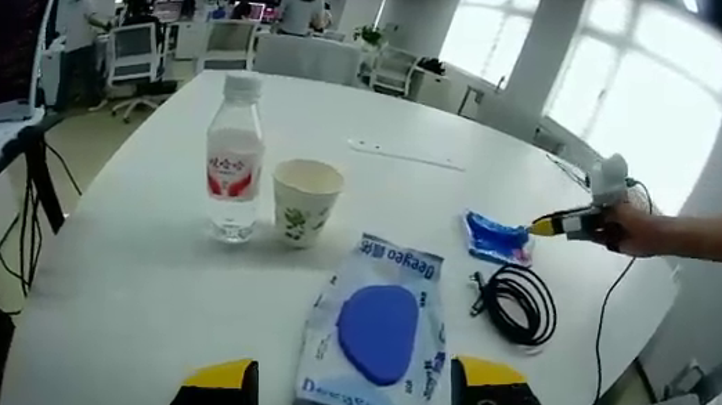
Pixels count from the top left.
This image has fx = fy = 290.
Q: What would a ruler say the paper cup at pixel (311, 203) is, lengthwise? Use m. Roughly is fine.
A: 0.09 m
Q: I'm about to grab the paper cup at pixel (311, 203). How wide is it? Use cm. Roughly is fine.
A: 6 cm
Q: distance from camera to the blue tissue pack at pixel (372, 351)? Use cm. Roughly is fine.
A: 24 cm
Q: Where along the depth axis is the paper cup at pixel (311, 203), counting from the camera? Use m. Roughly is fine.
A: 0.28 m
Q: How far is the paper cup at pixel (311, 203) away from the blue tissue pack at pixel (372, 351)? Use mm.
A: 147 mm
